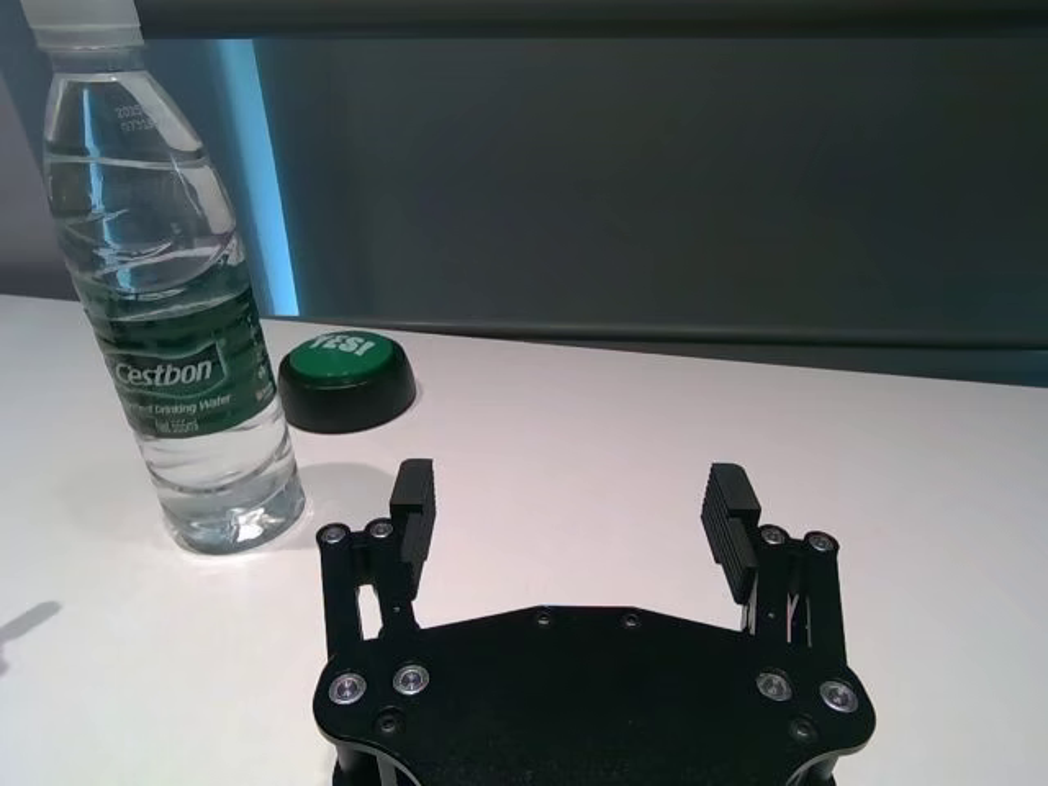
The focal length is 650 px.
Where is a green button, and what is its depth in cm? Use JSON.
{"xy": [351, 356], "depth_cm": 37.7}
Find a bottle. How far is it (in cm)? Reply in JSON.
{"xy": [140, 205], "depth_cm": 21.2}
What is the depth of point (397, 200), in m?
0.742
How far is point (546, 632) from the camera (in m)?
0.108
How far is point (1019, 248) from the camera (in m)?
0.673
